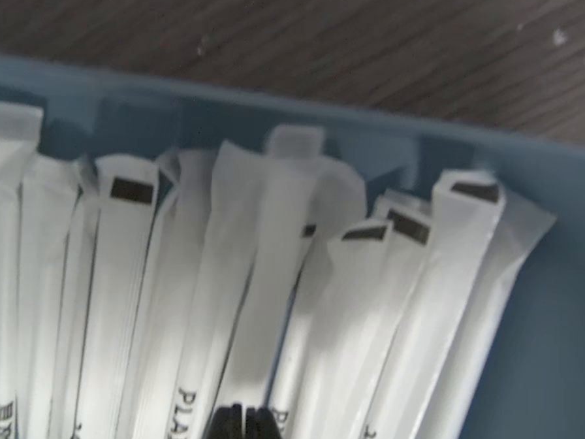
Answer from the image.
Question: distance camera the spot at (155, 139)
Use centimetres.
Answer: 9.8 centimeters.

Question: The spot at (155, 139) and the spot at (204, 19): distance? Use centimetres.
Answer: 2.9 centimeters.

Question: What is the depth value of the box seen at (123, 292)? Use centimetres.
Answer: 10.5 centimeters.

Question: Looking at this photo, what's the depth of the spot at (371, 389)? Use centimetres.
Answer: 11.2 centimeters.

